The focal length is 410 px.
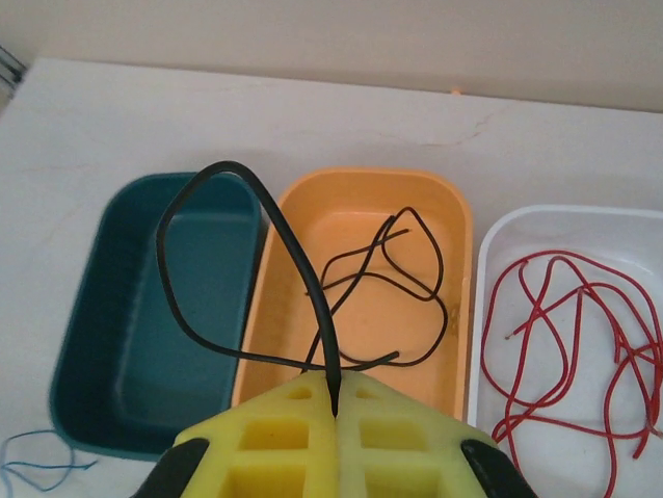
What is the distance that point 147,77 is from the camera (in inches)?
21.22

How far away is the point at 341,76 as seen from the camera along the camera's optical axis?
470 millimetres

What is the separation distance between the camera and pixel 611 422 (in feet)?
0.986

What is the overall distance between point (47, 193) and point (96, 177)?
69 mm

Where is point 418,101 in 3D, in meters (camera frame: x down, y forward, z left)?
(-0.159, 0.438, -0.093)

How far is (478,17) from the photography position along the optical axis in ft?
1.168

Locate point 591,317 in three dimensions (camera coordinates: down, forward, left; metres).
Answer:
(0.055, 0.328, -0.210)

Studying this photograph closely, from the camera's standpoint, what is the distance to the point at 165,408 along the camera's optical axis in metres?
0.374

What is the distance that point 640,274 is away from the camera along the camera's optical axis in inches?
12.91

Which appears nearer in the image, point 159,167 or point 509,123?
point 509,123

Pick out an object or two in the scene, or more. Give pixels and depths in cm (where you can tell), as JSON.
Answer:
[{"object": "white bin", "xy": [481, 310], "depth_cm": 28.8}, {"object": "orange bin", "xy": [363, 175], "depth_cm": 34.9}, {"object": "black cable", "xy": [324, 312]}]

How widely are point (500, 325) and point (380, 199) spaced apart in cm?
14.9

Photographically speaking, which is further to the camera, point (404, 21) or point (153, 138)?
point (153, 138)

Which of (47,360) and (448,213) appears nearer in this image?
(448,213)

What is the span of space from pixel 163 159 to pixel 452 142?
1.082 feet

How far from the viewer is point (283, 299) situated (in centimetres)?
36.2

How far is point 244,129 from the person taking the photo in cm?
47.3

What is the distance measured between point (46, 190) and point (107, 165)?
0.285ft
